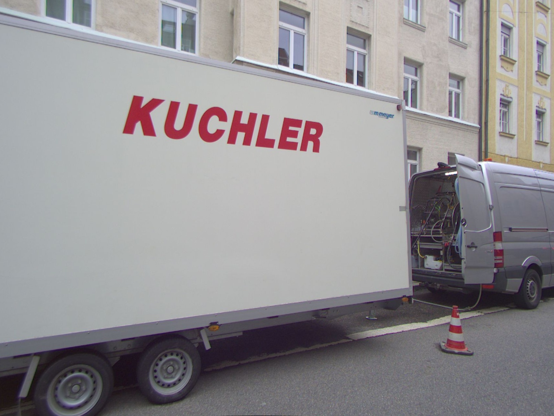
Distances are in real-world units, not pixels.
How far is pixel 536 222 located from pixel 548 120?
1905 cm

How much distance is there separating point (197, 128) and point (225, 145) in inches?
11.5

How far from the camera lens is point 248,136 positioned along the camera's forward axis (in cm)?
319

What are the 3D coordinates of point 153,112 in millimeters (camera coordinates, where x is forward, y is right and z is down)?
(2797, -1031, -761)

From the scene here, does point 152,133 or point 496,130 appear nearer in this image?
point 152,133

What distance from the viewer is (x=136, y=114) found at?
8.93ft

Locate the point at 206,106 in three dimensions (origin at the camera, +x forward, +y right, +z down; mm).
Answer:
(3029, -632, -867)

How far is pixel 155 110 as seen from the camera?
2808 millimetres

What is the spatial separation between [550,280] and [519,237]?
5.57 ft

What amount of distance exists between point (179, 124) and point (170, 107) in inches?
5.9

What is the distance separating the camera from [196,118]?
2.97 metres

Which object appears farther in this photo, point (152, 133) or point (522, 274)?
point (522, 274)

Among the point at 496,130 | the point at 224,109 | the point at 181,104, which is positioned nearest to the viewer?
the point at 181,104

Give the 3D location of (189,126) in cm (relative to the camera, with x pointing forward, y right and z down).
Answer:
(293, -77, -68)

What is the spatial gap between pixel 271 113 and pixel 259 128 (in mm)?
201

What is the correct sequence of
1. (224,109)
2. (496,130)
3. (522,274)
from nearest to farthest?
(224,109), (522,274), (496,130)

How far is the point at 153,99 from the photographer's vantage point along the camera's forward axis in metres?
2.81

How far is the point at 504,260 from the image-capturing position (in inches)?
235

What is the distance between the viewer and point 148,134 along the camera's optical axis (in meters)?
2.76

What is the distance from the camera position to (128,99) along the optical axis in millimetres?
2695

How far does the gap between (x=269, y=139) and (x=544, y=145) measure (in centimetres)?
2381

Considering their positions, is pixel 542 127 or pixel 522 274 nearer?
pixel 522 274

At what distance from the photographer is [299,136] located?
3499 mm
